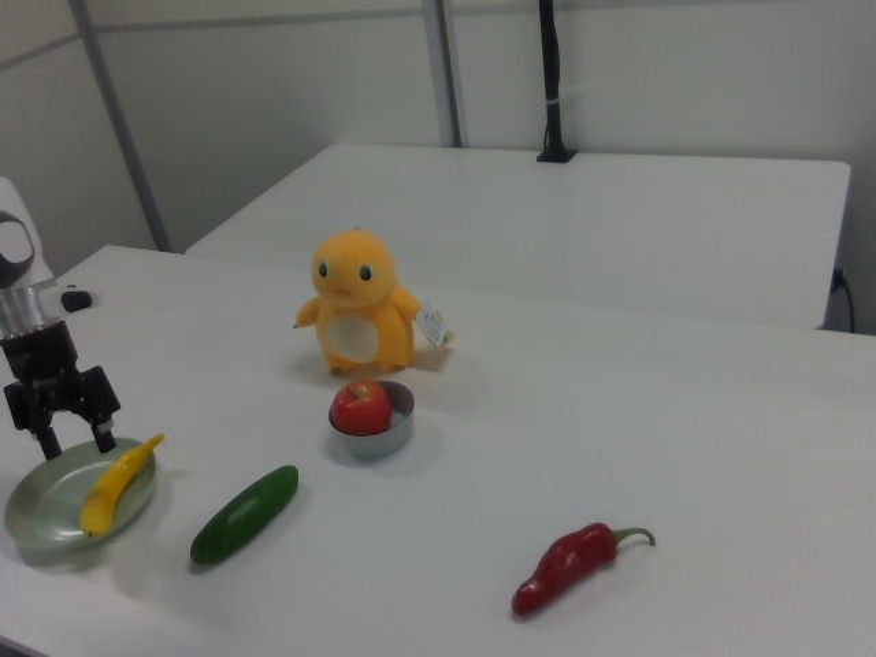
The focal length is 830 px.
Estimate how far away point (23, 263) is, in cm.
91.0
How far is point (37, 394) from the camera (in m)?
1.00
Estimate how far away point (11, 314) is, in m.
0.95
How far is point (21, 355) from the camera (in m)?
0.96
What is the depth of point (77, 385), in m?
1.00
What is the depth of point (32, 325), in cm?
96.7
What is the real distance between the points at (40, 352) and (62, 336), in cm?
3.3
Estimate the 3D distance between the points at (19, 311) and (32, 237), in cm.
8.7
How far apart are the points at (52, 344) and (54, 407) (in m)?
0.09
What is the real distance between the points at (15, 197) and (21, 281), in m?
0.10
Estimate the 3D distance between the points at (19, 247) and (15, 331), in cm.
11.7
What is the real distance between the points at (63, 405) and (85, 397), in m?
0.03
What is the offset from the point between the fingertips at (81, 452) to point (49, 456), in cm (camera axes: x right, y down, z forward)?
-4.3, 0.6, 0.9
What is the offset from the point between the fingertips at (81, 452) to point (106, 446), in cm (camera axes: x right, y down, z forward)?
4.2, -1.1, -2.8
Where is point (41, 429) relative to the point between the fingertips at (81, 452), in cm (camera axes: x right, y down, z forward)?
-5.2, -2.8, 0.5
